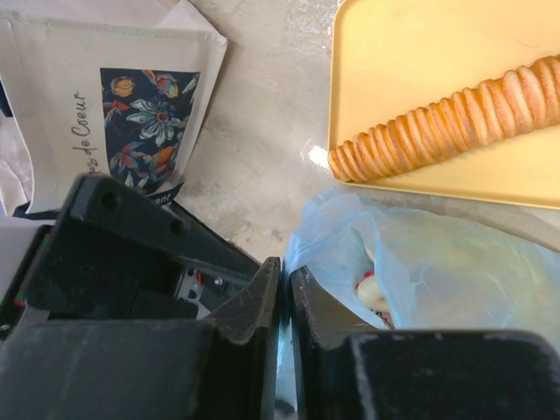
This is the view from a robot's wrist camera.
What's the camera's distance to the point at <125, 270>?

About 0.174 m

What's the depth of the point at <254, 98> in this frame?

About 0.501 m

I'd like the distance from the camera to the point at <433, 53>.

About 0.360 m

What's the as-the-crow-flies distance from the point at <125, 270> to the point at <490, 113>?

About 0.330 m

